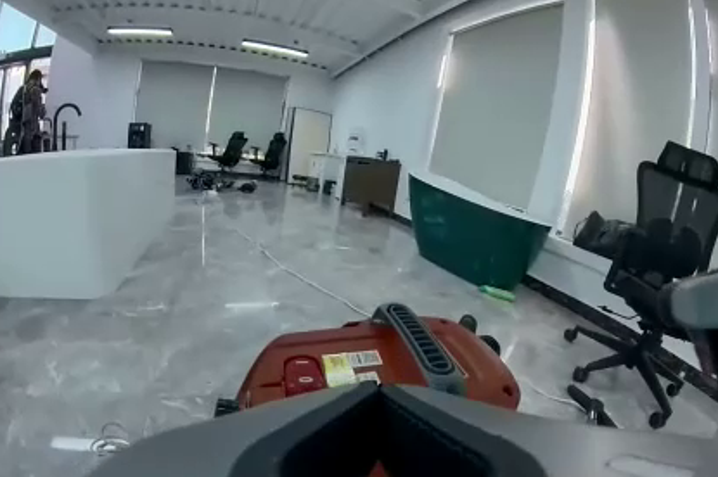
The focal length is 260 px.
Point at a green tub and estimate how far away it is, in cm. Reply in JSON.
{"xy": [473, 234], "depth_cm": 165.9}
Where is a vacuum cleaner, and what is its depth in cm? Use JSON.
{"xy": [374, 362], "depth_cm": 24.0}
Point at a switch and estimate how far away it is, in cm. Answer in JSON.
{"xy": [300, 372], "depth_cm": 20.8}
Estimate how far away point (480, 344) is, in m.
0.27
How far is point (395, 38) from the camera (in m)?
3.59
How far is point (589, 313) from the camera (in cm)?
147.9
